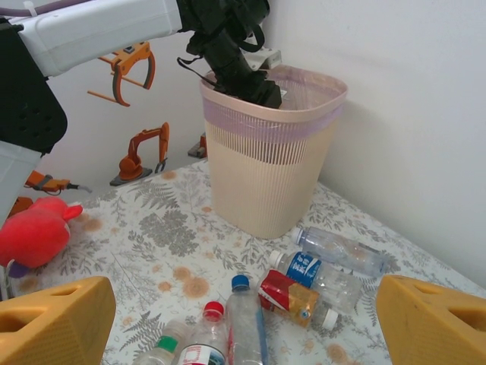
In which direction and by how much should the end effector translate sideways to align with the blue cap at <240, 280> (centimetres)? 0.7 to the left
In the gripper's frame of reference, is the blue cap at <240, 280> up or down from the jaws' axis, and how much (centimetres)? 30.5 down
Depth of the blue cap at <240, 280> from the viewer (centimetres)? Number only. 51.0
